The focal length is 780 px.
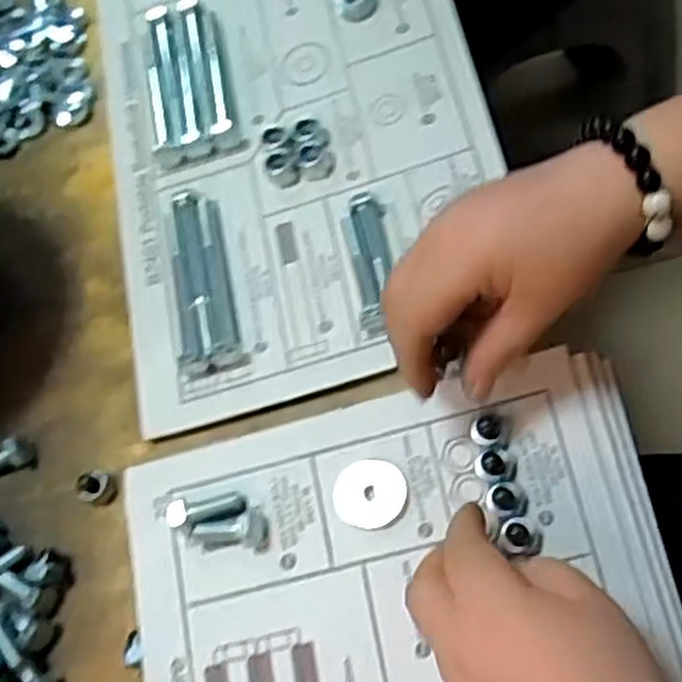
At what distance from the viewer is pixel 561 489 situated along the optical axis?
1.101 feet

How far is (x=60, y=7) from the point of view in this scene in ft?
1.959

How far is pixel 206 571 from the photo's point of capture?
0.364m

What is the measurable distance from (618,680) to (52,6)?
0.569 metres

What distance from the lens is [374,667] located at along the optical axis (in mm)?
326

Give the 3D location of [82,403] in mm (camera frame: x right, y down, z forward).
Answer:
(-141, 38, 451)

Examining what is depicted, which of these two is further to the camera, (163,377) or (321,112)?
(321,112)

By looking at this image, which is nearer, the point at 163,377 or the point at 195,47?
the point at 163,377

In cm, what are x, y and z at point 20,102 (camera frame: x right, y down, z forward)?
(-20.3, -14.8, 55.8)

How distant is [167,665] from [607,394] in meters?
0.238

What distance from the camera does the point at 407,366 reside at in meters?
0.317

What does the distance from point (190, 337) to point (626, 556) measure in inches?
9.98

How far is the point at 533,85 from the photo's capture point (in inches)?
51.14

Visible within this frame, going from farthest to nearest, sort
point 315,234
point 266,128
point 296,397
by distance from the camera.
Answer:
point 266,128
point 315,234
point 296,397

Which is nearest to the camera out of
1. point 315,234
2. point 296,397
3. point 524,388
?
point 524,388

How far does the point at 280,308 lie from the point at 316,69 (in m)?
0.162

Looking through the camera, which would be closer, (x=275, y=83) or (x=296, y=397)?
(x=296, y=397)

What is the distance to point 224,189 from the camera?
489 mm

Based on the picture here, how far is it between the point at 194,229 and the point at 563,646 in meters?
0.318

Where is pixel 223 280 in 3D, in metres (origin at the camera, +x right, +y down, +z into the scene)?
(-0.063, -0.030, 0.456)

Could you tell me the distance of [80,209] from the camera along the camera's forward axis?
515 mm

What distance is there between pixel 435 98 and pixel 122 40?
222mm

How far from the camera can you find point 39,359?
18.51 inches
